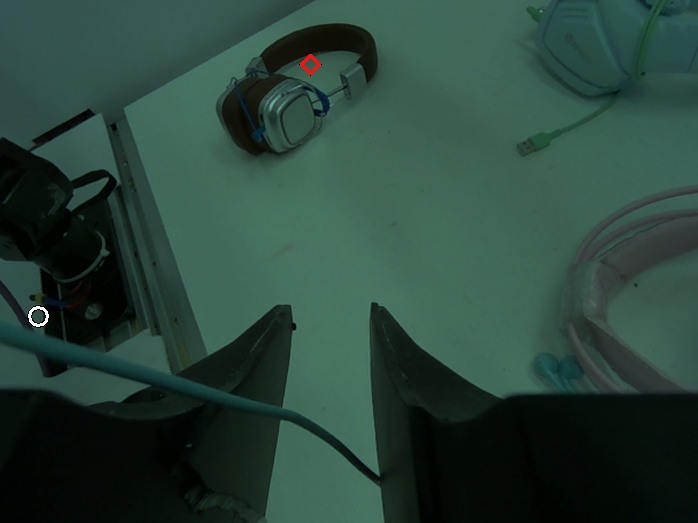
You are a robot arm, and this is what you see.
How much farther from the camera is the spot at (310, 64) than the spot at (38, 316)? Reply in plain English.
The spot at (310, 64) is 4.7 inches farther back.
